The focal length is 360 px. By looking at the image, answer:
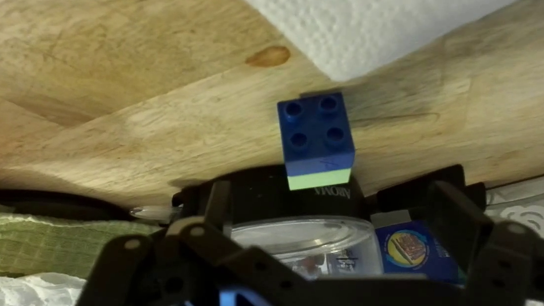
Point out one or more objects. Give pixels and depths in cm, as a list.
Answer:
- light wooden counter [117, 56]: 13.2 cm
- white paper napkin [379, 11]: 11.9 cm
- pale yellow-green block [319, 179]: 18.8 cm

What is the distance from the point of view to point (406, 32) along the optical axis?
131mm

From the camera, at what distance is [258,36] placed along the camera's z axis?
132 mm

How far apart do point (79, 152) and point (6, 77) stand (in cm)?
6.7

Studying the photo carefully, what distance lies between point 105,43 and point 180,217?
6.00 inches

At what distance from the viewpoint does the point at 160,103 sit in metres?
0.164

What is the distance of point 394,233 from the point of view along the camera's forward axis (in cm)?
41.1

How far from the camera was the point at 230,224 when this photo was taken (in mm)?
143

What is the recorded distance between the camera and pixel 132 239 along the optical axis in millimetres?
106

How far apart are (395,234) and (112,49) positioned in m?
0.366

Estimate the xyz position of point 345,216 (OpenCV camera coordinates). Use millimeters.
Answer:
(49, 43, 244)

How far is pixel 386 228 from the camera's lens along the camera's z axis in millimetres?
413

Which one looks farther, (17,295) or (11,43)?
(17,295)

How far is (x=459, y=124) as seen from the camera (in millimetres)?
226

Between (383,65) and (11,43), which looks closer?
(11,43)

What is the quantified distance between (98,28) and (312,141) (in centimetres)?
9.6

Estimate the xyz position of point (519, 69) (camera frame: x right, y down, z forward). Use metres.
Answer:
(0.118, -0.040, 0.177)

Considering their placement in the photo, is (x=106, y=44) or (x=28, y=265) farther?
(x=28, y=265)
